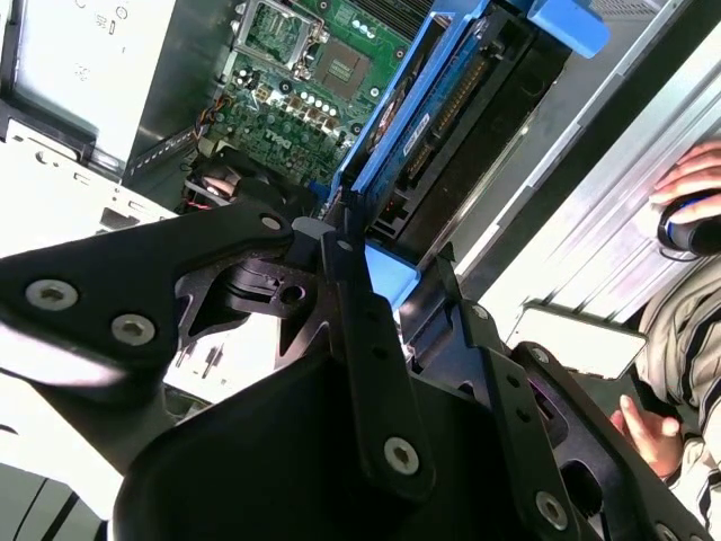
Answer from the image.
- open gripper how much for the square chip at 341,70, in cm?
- 4.2 cm
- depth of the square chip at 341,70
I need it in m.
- 0.391 m
